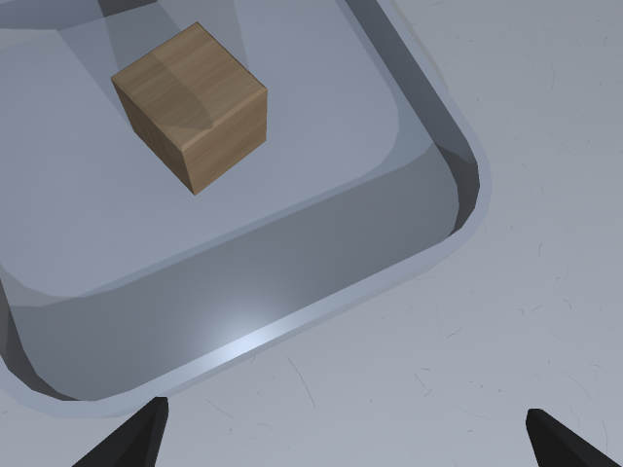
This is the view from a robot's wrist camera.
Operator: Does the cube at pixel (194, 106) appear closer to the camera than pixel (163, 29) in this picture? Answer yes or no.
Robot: Yes.
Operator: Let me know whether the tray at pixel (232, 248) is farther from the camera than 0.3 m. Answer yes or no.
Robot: No.
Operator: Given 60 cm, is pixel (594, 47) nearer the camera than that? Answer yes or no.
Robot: Yes.
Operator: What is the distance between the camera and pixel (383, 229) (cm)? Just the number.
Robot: 22.3
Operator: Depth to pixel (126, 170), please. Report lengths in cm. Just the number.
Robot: 22.0
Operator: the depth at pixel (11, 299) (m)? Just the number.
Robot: 0.198
